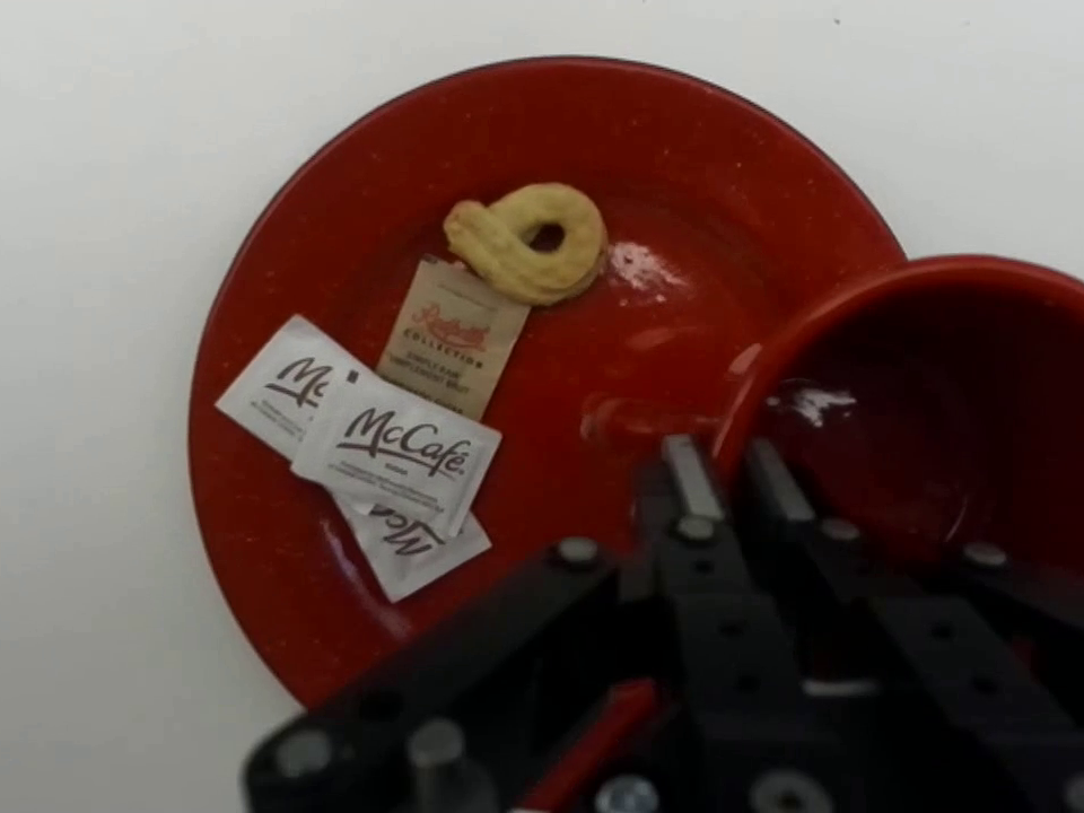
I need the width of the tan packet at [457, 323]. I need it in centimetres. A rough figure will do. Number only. 4
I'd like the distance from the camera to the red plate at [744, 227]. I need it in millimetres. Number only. 285
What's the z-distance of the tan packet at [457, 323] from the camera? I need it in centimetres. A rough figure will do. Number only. 29
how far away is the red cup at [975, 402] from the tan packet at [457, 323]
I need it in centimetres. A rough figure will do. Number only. 16
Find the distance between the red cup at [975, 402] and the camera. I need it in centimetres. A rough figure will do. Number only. 20
